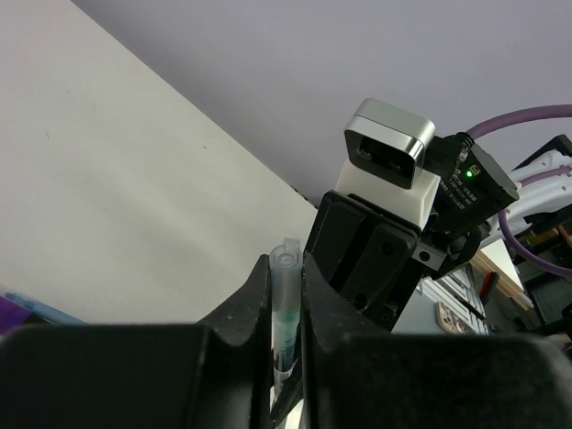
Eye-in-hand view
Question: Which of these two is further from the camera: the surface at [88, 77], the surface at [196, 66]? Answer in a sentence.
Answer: In terms of distance to the camera, between the surface at [88, 77] and the surface at [196, 66] the larger belongs to the surface at [196, 66].

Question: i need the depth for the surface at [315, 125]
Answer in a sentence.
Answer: From the lens, the surface at [315, 125] is about 0.736m away.

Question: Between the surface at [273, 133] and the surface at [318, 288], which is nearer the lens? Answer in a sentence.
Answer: Comparing how far the surface at [318, 288] and the surface at [273, 133] are from the camera, the nearer is the surface at [318, 288].

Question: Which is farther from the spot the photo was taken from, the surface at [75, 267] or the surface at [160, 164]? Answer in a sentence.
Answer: Comparing the surface at [160, 164] and the surface at [75, 267], the more distant object is the surface at [160, 164].

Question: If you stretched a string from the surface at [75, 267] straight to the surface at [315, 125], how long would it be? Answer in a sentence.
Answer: In the real scene, the surface at [75, 267] and the surface at [315, 125] are separated by 0.512m, point to point.

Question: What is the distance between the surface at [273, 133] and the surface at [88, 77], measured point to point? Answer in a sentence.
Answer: The straight-line distance between the surface at [273, 133] and the surface at [88, 77] is 0.351m.

